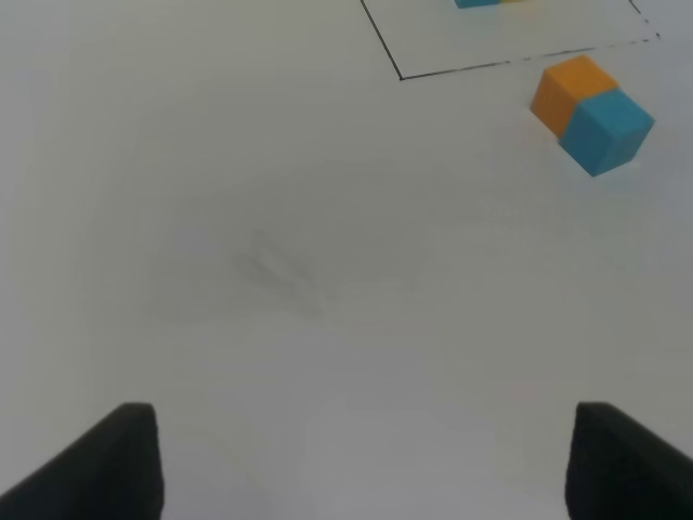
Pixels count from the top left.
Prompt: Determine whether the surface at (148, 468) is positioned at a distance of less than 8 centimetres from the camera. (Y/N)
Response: N

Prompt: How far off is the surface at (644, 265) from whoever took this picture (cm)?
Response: about 43.1 centimetres

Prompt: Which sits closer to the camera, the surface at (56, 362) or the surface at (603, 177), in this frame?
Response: the surface at (56, 362)

